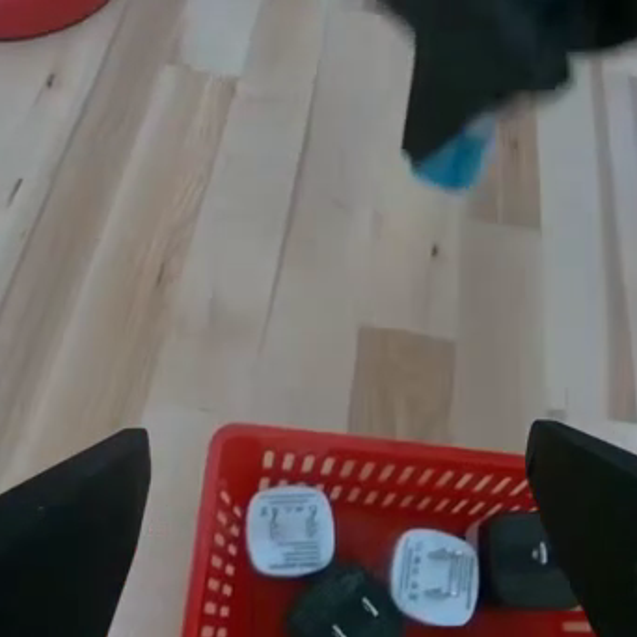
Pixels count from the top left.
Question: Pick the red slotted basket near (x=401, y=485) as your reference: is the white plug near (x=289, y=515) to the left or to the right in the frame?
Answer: Left

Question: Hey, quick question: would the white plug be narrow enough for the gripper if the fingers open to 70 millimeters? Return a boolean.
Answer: True

